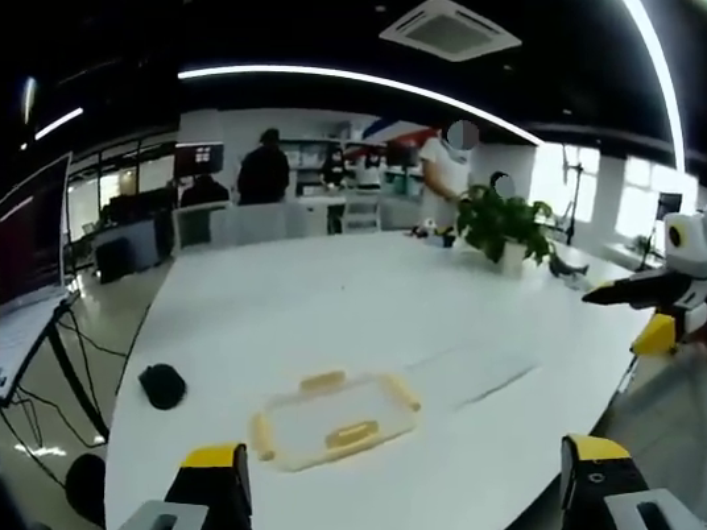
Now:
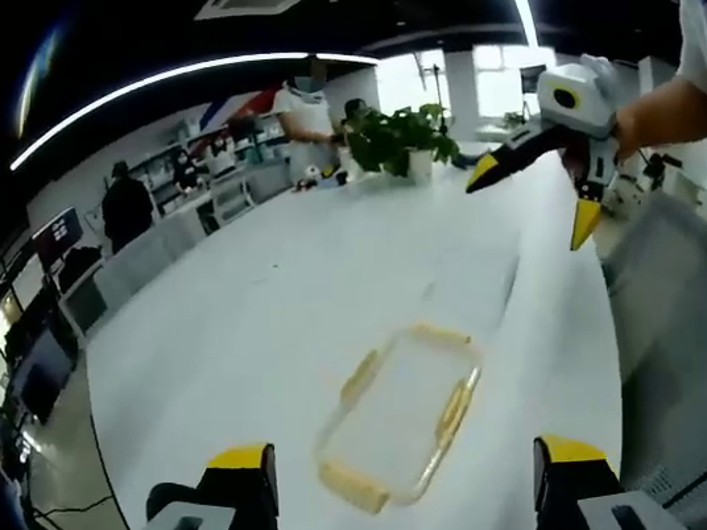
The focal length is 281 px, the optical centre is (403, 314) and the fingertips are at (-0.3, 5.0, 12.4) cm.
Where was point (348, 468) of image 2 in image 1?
[267, 425]
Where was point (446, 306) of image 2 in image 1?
[429, 376]
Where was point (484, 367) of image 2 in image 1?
[412, 432]
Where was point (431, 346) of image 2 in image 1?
[386, 396]
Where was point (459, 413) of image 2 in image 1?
[360, 444]
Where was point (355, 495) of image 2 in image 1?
[259, 441]
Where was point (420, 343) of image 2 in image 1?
[381, 389]
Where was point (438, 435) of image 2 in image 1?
[328, 444]
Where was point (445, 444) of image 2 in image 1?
[333, 455]
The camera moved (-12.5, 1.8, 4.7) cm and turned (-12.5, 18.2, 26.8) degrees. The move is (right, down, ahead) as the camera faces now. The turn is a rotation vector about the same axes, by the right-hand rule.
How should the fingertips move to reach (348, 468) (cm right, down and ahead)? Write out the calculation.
Match in image 1: (267, 425)
Lens distortion: noticeable, but triangulation still works here
Without the rotation = (267, 425) rotated by (12.5, -18.2, -26.8) degrees = (220, 449)
Parallax in x = 220 - 348 = -128 px
Pixels from centre = 220 - 403 = -183 px
Depth = (focal length * move right - pixels from centre * move ahead) / parallax = (281 * (-12.5) - (-183) * 4.7) / (-128) = (-3512.5 - (-860.1)) / (-128) = -2652.4 / (-128) = 20.7 cm
Right of the camera ≈ -4.6 cm
Down from the camera ≈ 13.0 cm
Offset = (right, down, depth) - fingertips = (-4.6, 13.0, 20.7) - (-0.3, 5.0, 12.4) = (-4.3, 8.0, 8.3) cm
Between the fingers? no
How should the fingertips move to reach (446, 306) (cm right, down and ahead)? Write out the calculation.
Match in image 1: (429, 376)
Lens distortion: small
Without the rotation = (429, 376) rotated by (12.5, -18.2, -26.8) degrees = (353, 318)
Parallax in x = 353 - 446 = -93 px
Pixels from centre = 353 - 403 = -50 px
Depth = (focal length * move right - pixels from centre * move ahead) / parallax = (281 * (-12.5) - (-50) * 4.7) / (-93) = (-3512.5 - (-235)) / (-93) = -3277.5 / (-93) = 35.2 cm
Right of the camera = (x - centre x) * depth / focal length = (446 - 403) * 35.2 / 281 = 5.4 cm
Down from the camera = (y - centre y) * depth / focal length = (306 - 314) * 35.2 / 281 = -1.0 cm
Offset = (right, down, depth) - fingertips = (5.4, -1.0, 35.2) - (-0.3, 5.0, 12.4) = (5.7, -6.0, 22.8) cm
Between the fingers? no
